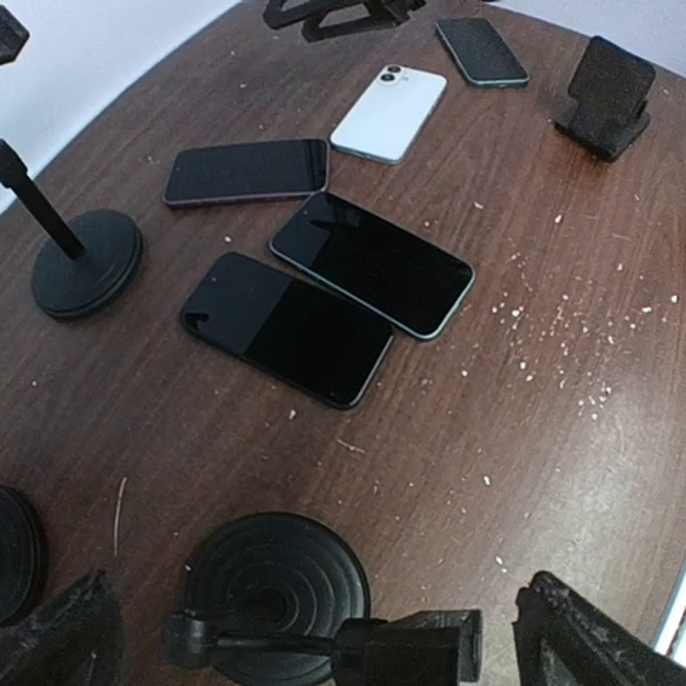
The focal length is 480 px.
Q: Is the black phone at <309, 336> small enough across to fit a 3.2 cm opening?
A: no
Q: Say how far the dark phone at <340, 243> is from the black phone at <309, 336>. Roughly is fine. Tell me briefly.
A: That's roughly 8 cm.
